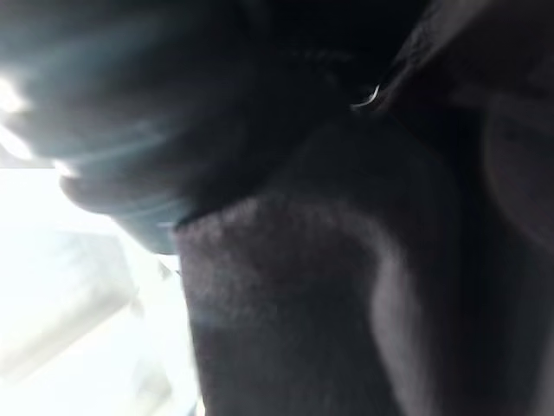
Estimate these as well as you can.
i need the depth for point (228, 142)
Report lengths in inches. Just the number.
2.8
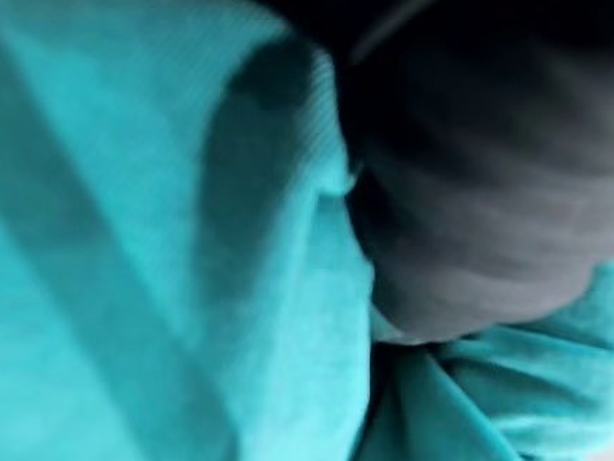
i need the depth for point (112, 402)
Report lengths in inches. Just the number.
2.7
